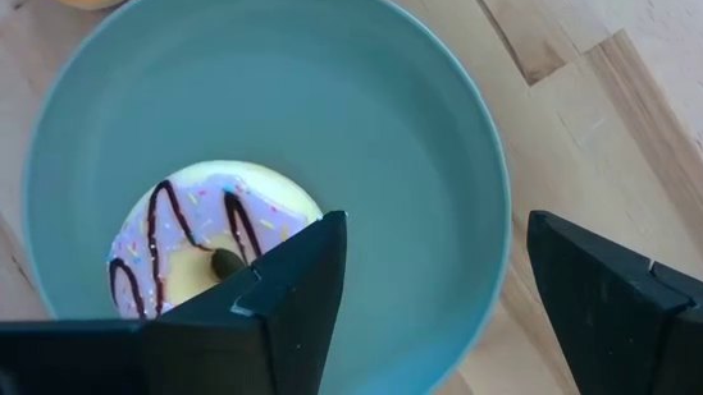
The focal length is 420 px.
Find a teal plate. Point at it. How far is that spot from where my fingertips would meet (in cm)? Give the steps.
Where the fingertips would meet: pixel (447, 236), depth: about 10.9 cm
Teal plate: pixel (259, 64), depth: about 17.0 cm
Ahead = object depth - fingertip depth = 17.0 - 10.9 = 6.1 cm
Right of the fingertips: about -7.0 cm
Down from the fingertips: about -6.0 cm
Distance = sqrt(ahead^2 + right^2 + down^2) = sqrt(6.1^2 + (-7.0)^2 + (-6.0)^2) = 11.1 cm
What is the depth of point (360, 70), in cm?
16.7
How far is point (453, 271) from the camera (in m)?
0.17
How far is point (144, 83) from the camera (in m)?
0.17
